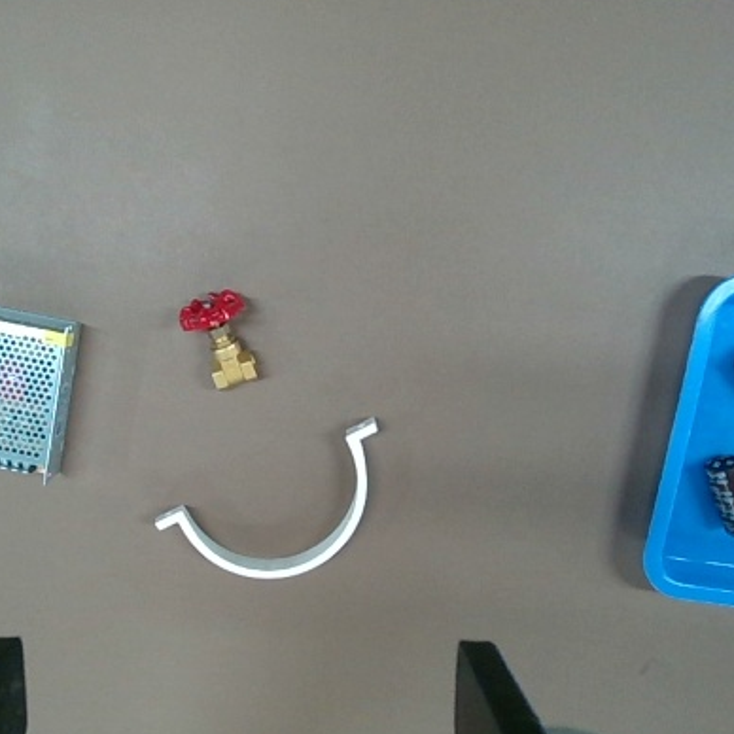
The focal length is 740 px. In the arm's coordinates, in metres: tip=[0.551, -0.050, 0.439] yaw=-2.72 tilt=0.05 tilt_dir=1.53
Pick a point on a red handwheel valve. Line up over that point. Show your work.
Red handwheel valve: pixel (210, 314)
Spot straight below the gripper: (286, 405)
Offset right in the image: about -0.055 m
Offset up in the image: about 0.076 m
Image right, in the arm's axes = (cos(yaw), sin(yaw)) = (cos(-2.72), sin(-2.72)) = (-0.912, -0.409)
Image up, in the arm's axes = (-sin(yaw), cos(yaw)) = (0.409, -0.912)
Move = offset right * image right + offset up * image up = -0.055 * (-0.912, -0.409) + 0.076 * (0.409, -0.912) = (0.081, -0.047) m
New position = tip + move = (0.551, -0.050) + (0.081, -0.047) = (0.632, -0.097) m
Length of the move = sqrt(0.081^2 + (-0.047)^2) = 0.094 m
Lined up before the move (within 0.02 m)? 0.094 >= 0.02, so no
